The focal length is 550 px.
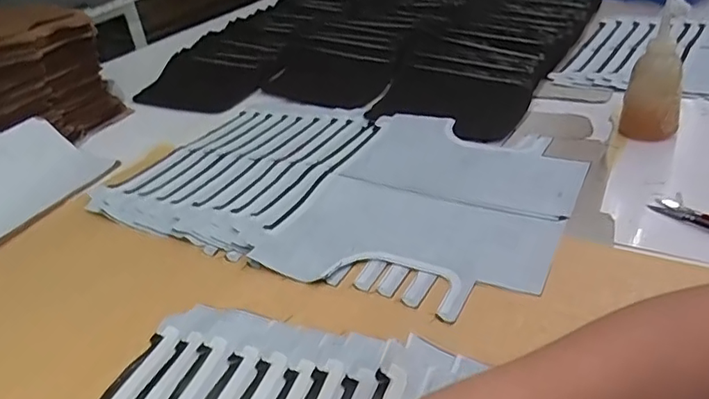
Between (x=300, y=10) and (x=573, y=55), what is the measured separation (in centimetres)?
68.1

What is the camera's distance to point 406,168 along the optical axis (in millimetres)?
695

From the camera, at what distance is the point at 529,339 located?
451 mm

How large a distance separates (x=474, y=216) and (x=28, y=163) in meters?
0.646

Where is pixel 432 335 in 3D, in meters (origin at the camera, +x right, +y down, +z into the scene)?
(0.067, 0.117, 0.474)

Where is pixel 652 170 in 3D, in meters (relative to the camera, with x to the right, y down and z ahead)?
(0.330, -0.032, 0.611)

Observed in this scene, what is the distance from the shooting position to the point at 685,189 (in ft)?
1.943

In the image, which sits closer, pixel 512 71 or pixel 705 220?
pixel 705 220

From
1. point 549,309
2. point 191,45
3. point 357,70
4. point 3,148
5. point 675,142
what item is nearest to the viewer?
point 549,309

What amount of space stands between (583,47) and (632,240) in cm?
50.6

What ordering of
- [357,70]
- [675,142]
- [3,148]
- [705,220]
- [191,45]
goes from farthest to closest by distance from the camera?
[191,45] > [357,70] > [3,148] > [675,142] > [705,220]

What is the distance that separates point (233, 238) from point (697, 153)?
21.32 inches

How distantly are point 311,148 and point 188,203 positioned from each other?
0.612ft

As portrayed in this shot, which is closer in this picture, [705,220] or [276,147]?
[705,220]

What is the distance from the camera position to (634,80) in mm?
641

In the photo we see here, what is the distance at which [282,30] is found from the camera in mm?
1156

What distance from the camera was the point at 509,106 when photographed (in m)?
0.878

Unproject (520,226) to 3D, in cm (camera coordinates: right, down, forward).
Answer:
(17.4, 2.9, 58.0)

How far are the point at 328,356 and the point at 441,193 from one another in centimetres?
26.8

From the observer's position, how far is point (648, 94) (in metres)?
0.657

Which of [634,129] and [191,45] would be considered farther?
[191,45]

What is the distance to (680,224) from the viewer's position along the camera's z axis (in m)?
0.545

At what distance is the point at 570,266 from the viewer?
0.499m
